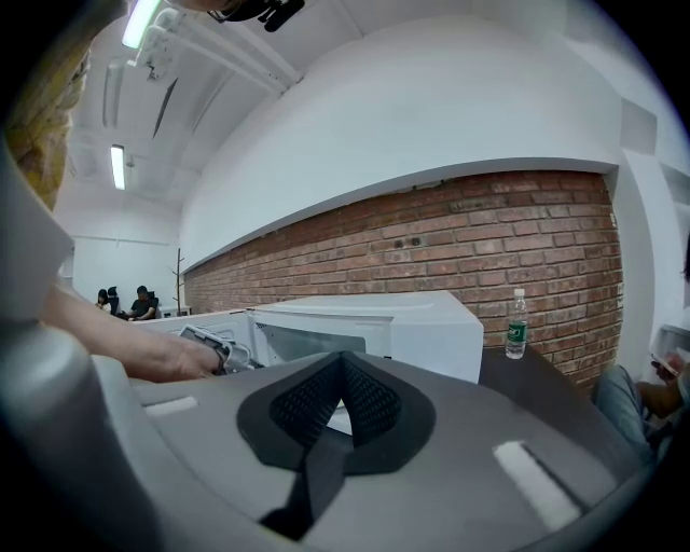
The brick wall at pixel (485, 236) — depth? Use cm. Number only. 49.0
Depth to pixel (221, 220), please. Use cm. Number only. 126.2
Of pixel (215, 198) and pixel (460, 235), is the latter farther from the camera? nope
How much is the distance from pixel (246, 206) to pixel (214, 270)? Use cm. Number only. 116.2
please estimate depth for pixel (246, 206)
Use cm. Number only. 102.6
